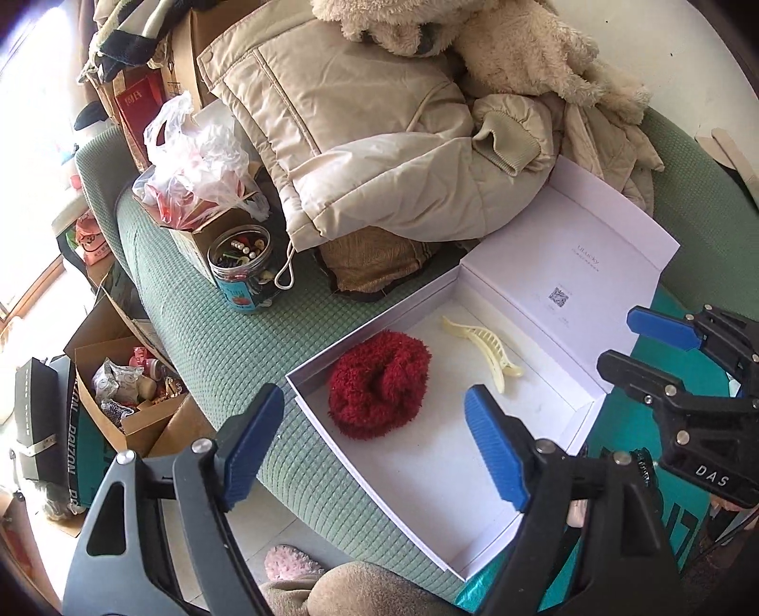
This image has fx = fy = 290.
If you measured from the camera, would the beige jacket or the open lid be closer?
A. the open lid B. the beige jacket
Answer: B
If you measured from the camera, would the red fuzzy scrunchie or the green sofa cushion be closer?
A. the red fuzzy scrunchie B. the green sofa cushion
Answer: A
Range to the white box?
A. 0.566 m B. 0.359 m C. 0.144 m D. 0.228 m
Answer: D
is the red fuzzy scrunchie thinner than 0.18 m across
A. No B. Yes
Answer: B
